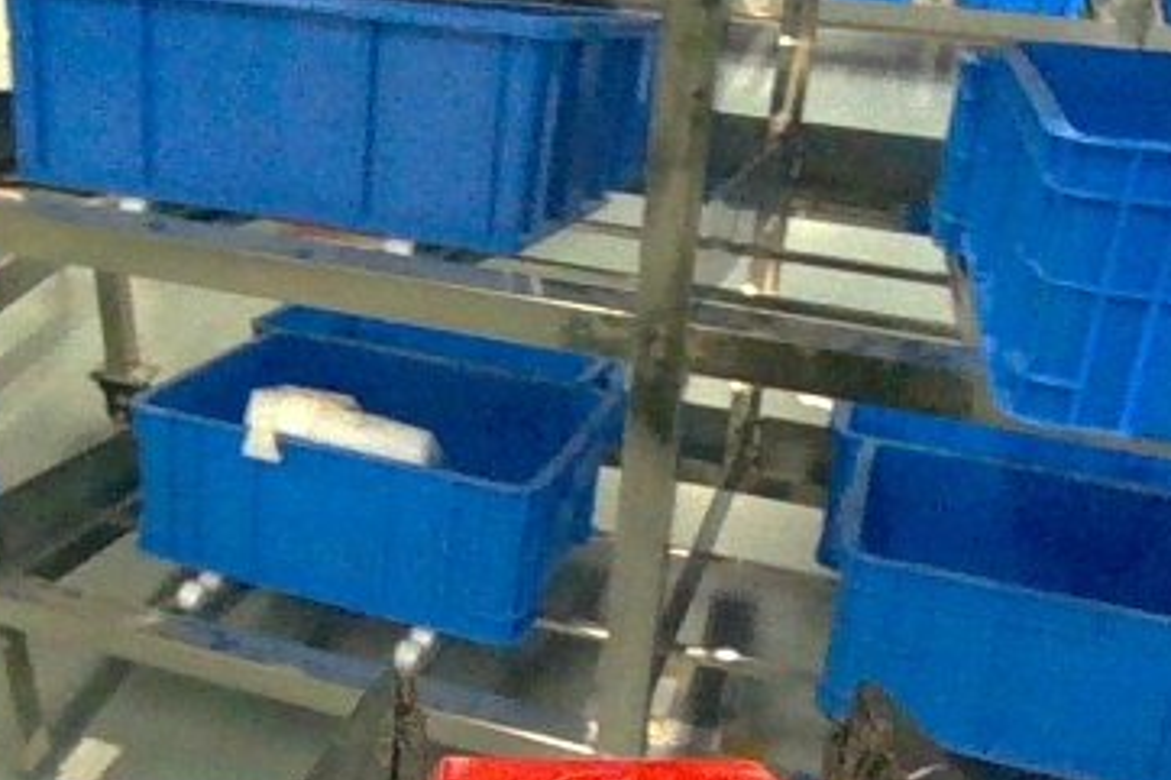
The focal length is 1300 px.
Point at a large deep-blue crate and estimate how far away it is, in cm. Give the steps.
Pixel: (451, 545)
Edge pixels: (140, 447), (587, 518)
Size in pixels = √((587 - 140)² + (518 - 447)²) = 453 px
True size ≈ 45.7 cm
Depth = focal length · true size / size in pixels = 1300 · 45.7 / 453 = 131.1 cm
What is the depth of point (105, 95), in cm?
104.6
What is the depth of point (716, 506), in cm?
161.0
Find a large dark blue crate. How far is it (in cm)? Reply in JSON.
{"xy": [1149, 642], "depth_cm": 104.5}
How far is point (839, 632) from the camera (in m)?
1.14
